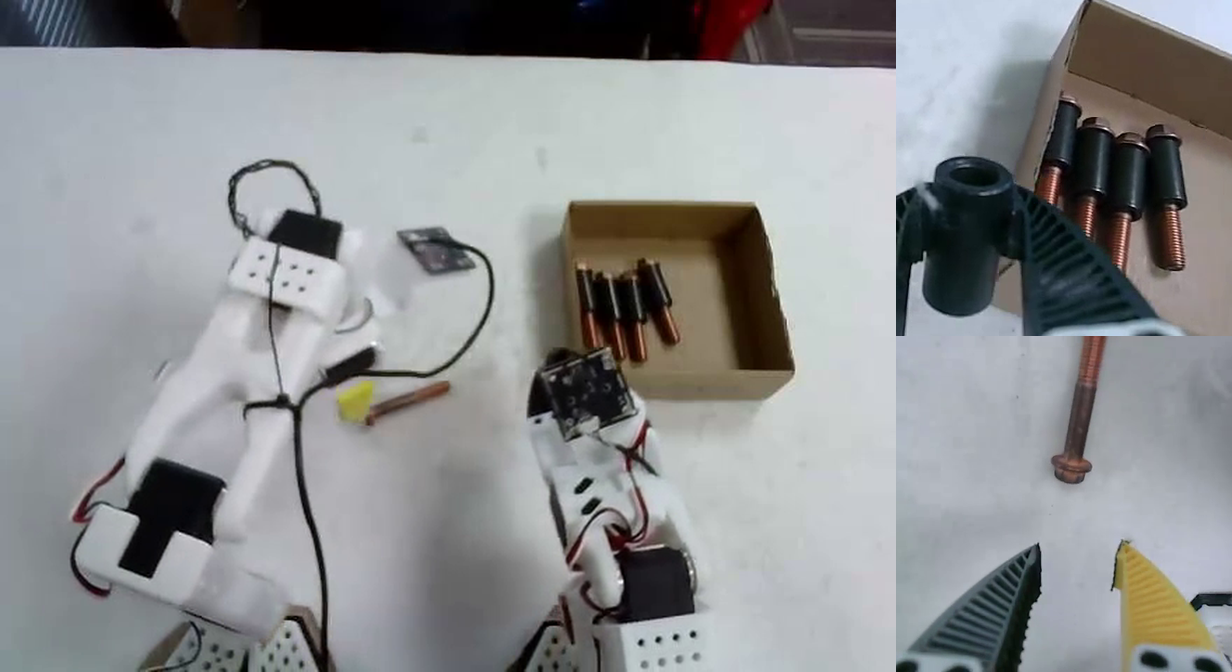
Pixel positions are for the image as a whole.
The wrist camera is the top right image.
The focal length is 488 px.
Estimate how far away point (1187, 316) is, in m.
0.22
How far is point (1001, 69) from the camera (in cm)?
27.1
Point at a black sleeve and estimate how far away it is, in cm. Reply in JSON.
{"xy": [962, 259], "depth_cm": 12.6}
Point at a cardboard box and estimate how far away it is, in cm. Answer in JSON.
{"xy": [1177, 65], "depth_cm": 25.7}
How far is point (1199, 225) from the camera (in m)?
0.25
